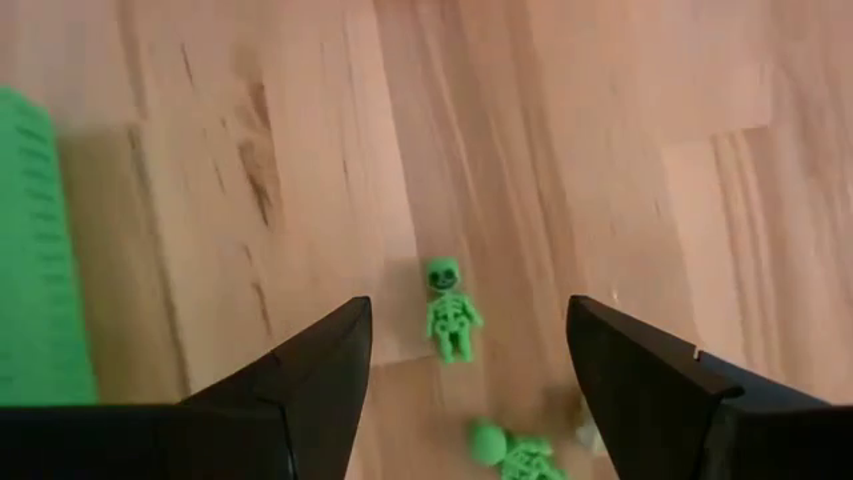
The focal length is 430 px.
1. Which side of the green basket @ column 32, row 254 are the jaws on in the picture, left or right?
right
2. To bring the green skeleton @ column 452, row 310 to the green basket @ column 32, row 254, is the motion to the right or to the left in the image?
left
